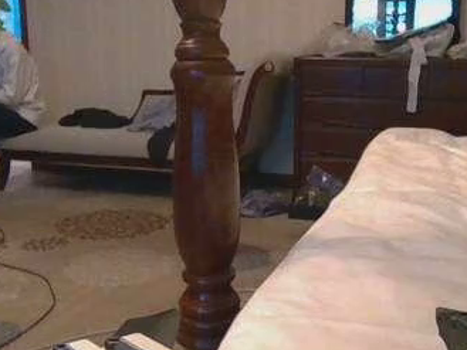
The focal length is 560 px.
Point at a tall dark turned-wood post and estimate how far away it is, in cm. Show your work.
Location: (206, 197)
Opposite edges: (178, 103), (231, 102)
Apparent span = √((231 − 178)² + (103 − 102)²) = 53 px
True span ≈ 7.3 cm
Depth = focal length × true span / apparent span = 560 × 7.3 / 53 = 77.1 cm
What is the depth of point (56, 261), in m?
2.37
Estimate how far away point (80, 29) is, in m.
4.05
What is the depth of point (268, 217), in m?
3.15
